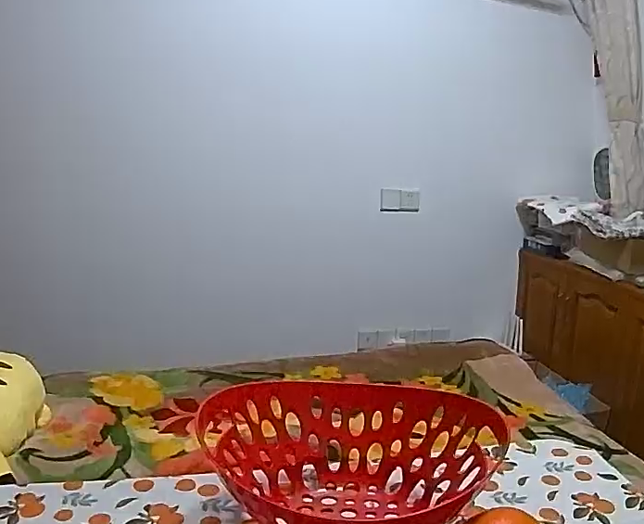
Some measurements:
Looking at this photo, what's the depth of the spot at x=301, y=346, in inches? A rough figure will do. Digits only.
96
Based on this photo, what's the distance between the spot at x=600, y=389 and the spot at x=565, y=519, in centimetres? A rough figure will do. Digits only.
169
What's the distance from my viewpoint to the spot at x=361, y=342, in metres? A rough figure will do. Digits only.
2.48
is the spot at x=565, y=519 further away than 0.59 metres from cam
no
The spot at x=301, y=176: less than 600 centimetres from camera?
yes
